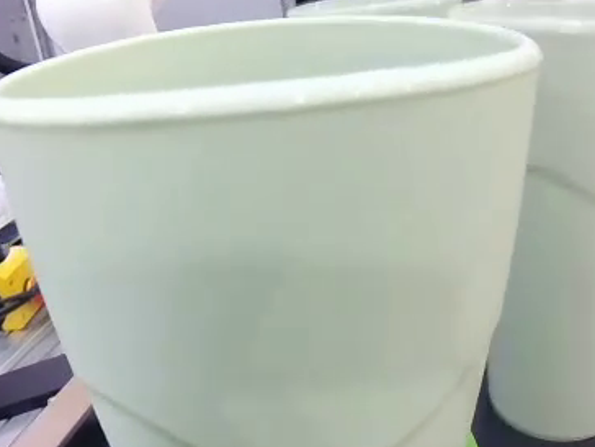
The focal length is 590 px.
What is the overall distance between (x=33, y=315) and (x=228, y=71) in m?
0.65

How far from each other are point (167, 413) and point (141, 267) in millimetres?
23

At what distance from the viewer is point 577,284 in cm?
17.7

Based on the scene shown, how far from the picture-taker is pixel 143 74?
11.1 centimetres

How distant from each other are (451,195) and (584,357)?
0.533 ft

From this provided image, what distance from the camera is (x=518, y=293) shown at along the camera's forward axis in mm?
196

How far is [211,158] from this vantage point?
0.177 feet

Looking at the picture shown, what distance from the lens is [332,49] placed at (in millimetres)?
116

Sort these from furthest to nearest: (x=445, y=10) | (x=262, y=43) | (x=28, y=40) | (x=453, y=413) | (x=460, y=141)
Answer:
(x=28, y=40) → (x=445, y=10) → (x=262, y=43) → (x=453, y=413) → (x=460, y=141)

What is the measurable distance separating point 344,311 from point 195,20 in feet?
13.82

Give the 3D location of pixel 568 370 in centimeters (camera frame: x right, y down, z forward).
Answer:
(9.9, 5.2, 19.5)

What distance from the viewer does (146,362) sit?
68 millimetres

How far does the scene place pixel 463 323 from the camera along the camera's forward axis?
0.07 meters

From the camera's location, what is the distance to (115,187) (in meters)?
0.06

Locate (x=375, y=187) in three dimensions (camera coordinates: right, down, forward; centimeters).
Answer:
(0.8, -0.4, 5.7)

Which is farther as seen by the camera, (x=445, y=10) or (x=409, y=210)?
(x=445, y=10)

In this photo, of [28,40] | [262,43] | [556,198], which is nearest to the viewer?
[262,43]

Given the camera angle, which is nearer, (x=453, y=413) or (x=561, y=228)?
(x=453, y=413)

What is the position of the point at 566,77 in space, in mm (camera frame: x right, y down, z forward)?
(73, -41, 147)

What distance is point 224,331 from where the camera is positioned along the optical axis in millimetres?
63

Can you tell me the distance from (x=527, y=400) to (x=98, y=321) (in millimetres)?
194

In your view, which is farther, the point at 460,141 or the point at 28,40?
the point at 28,40

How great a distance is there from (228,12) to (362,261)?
4122 millimetres
